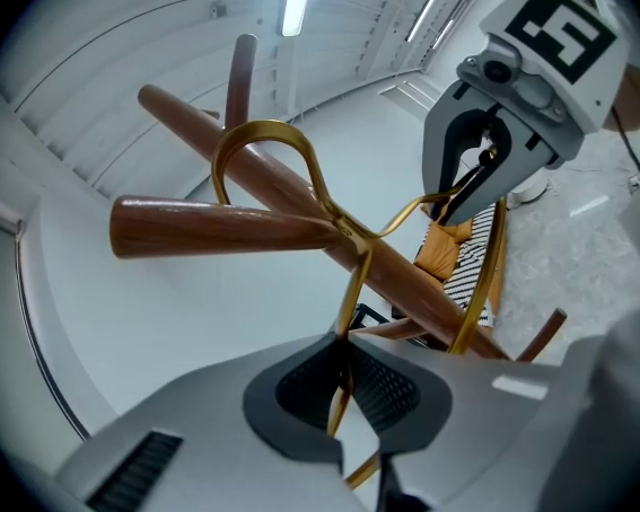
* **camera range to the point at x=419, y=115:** 7.5 ft
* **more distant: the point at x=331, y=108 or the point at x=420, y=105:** The point at x=420, y=105
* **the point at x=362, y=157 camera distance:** 5.7 ft
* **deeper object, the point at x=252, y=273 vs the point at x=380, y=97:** The point at x=380, y=97
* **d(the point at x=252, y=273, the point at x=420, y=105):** 14.1 ft
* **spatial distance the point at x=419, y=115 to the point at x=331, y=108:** 6.0 ft
